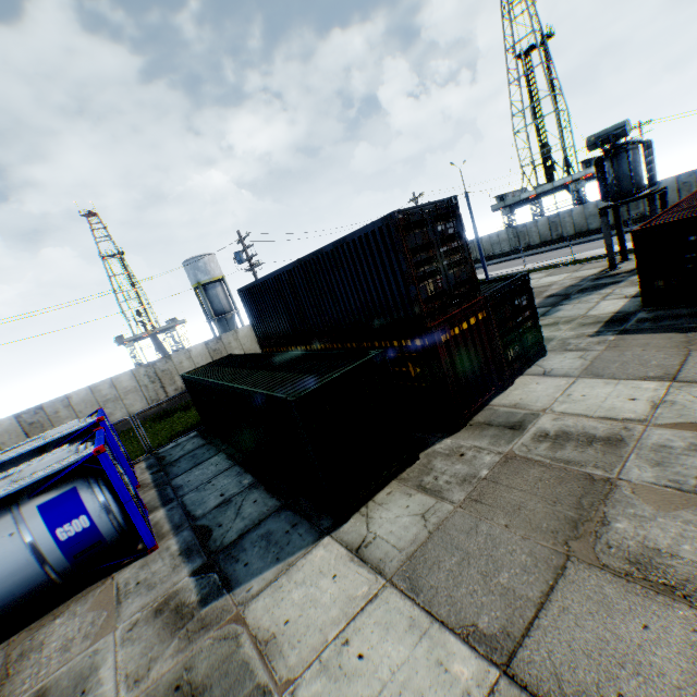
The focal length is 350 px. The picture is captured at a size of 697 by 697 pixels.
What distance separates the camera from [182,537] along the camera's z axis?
9062 millimetres

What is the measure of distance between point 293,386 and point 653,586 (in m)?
6.80

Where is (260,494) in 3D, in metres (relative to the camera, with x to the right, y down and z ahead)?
(-2.46, 4.10, 9.77)

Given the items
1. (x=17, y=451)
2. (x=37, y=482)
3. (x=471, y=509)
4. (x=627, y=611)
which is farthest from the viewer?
(x=17, y=451)

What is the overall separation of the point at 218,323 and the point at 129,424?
2312 centimetres

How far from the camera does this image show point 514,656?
4.26 m

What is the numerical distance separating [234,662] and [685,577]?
21.1 ft

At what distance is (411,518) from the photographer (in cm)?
700

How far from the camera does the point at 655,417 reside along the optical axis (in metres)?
7.43

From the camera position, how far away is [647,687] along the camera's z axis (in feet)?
11.9

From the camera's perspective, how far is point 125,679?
5.73 metres

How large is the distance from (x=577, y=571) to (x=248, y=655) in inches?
200

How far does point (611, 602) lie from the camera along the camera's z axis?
4453 millimetres

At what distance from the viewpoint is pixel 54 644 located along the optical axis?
6.99m

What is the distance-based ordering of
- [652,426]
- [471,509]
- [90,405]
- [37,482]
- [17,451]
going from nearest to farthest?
[471,509], [652,426], [37,482], [17,451], [90,405]

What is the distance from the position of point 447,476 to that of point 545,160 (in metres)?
60.7

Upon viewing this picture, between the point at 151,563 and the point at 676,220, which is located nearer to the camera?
the point at 151,563

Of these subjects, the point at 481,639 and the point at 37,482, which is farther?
the point at 37,482

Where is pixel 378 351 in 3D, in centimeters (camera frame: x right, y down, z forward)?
(71, 6, 829)

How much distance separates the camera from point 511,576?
205 inches

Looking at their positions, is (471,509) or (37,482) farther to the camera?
(37,482)

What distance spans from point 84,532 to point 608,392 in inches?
519

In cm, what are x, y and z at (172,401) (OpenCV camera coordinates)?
(-1229, 369, 2436)
